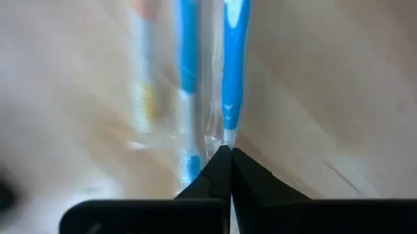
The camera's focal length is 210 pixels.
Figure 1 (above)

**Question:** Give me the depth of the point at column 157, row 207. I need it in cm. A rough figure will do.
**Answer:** 4 centimetres

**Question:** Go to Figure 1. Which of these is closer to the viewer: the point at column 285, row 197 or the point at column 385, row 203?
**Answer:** the point at column 385, row 203

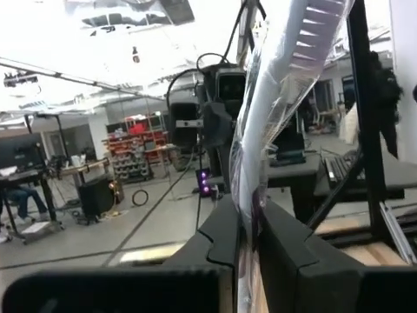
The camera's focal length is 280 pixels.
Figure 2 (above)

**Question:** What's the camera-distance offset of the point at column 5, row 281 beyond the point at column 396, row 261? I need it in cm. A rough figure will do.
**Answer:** 242 centimetres

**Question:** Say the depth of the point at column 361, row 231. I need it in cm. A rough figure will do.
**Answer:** 77 centimetres

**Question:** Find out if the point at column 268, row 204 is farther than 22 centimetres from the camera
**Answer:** no

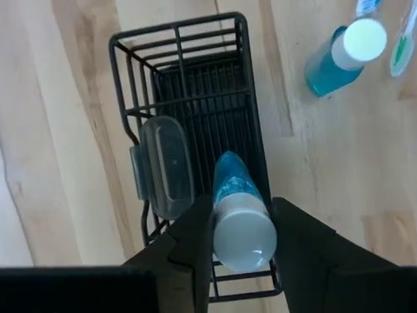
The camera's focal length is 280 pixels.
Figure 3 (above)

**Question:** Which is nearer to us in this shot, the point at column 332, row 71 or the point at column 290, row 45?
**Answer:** the point at column 332, row 71

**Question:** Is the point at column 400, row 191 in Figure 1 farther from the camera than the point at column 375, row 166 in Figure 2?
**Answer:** no

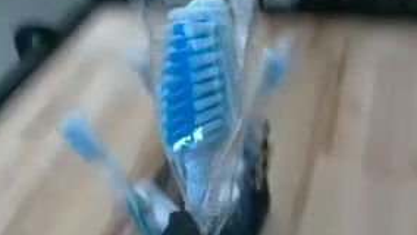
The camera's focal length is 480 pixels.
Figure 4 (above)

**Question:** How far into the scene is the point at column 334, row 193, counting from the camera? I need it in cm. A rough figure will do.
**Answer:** 53 centimetres

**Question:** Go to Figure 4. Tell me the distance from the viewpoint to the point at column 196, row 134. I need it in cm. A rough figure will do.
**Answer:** 11 centimetres

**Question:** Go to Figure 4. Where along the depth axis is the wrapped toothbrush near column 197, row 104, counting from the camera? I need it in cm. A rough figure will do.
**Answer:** 11 centimetres

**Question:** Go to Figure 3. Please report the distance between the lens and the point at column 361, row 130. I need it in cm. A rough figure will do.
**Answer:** 24 centimetres

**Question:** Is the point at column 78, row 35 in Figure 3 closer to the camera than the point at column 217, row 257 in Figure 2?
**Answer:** no

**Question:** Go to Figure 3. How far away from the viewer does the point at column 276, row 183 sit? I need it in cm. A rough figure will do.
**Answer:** 26 centimetres

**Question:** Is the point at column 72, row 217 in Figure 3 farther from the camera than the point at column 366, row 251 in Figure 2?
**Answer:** no

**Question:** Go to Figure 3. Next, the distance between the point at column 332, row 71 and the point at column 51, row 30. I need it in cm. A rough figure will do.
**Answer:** 26 centimetres

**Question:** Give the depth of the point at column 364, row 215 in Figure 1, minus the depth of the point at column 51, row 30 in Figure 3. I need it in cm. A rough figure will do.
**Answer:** -24 centimetres

